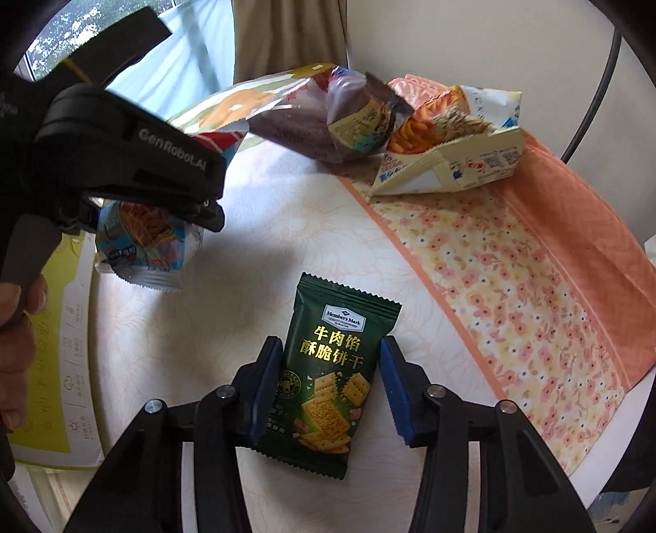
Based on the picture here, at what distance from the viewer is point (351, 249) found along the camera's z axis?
162 mm

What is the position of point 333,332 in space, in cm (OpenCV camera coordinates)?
(0.2, 2.3, 11.0)

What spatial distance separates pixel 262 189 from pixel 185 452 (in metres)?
0.204

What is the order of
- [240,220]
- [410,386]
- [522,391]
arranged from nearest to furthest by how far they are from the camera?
[410,386]
[522,391]
[240,220]

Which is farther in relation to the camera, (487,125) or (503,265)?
(503,265)

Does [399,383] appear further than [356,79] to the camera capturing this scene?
No

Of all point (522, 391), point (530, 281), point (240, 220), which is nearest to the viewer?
point (522, 391)

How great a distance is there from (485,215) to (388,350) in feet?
0.454

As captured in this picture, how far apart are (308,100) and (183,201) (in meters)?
0.113

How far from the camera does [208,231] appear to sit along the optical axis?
18.5 cm

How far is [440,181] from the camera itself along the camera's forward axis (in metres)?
0.146

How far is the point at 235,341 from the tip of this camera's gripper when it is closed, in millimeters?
58

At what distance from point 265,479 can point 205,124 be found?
3.065ft

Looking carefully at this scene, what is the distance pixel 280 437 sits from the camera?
0.319 ft

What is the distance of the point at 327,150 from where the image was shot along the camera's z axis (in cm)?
16.9

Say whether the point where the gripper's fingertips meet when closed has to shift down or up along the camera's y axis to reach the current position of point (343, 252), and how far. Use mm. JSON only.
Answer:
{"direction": "up", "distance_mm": 55}

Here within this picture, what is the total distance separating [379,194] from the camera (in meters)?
0.173

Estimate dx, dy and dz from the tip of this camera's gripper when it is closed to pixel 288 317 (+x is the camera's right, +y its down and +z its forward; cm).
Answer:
(-2.5, -1.5, 1.6)

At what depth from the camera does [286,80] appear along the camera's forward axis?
74.2cm

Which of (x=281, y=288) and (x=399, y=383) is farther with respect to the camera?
(x=281, y=288)

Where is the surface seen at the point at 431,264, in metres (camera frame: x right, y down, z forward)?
(0.065, -0.010, 0.150)

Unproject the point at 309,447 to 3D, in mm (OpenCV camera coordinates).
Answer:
(-9, 75, 96)

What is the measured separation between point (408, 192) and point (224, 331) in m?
0.154

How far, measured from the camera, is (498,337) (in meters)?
0.122

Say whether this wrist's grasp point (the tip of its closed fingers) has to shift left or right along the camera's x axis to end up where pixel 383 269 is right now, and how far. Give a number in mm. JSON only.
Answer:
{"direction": "right", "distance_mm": 32}

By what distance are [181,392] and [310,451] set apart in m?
0.092

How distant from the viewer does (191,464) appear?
0.102 m
